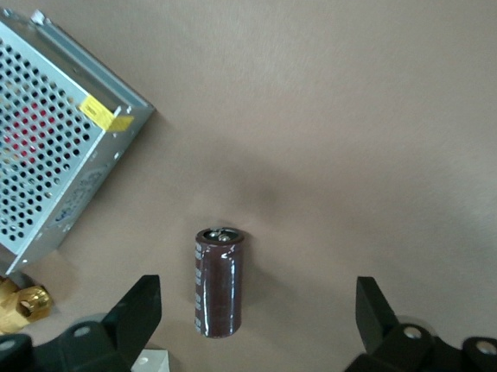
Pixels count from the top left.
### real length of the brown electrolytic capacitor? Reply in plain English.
2.6 inches or so.

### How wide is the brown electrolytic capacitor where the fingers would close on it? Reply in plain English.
Somewhere near 1.1 inches.

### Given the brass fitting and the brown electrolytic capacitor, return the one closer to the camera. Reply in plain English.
Pretty sure it's the brown electrolytic capacitor.

